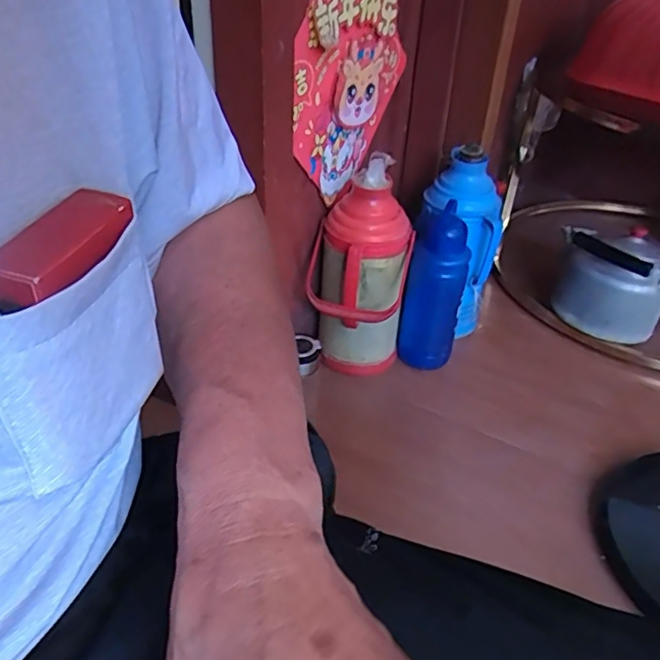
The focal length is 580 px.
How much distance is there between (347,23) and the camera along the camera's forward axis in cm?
85.3

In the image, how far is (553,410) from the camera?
1.08 m

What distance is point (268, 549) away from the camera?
0.20m

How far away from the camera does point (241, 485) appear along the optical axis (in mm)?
222

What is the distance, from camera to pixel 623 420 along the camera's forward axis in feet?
3.49

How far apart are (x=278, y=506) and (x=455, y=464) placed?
777 mm

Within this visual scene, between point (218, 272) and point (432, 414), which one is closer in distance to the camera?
point (218, 272)

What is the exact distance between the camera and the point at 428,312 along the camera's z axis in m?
1.09

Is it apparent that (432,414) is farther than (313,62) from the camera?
Yes

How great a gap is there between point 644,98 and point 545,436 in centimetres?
66.1

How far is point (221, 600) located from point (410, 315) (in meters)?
0.95

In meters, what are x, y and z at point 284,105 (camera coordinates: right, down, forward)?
(-0.054, -0.267, 0.688)

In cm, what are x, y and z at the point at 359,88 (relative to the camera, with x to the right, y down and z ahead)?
(4.8, -39.5, 94.5)

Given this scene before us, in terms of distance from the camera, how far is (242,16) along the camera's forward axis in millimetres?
620

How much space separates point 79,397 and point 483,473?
2.747 ft

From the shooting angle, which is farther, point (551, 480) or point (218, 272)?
point (551, 480)

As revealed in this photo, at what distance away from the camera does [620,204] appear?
1.72 meters

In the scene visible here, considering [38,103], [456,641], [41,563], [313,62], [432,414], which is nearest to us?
[38,103]

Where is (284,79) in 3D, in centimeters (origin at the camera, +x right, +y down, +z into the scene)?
(-5.3, -29.0, 67.1)

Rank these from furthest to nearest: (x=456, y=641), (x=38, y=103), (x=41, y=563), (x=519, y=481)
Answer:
(x=519, y=481) → (x=456, y=641) → (x=41, y=563) → (x=38, y=103)

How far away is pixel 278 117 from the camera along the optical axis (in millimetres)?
684

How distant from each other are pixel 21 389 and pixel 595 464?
38.31 inches

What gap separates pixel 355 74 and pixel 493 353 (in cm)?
62.3
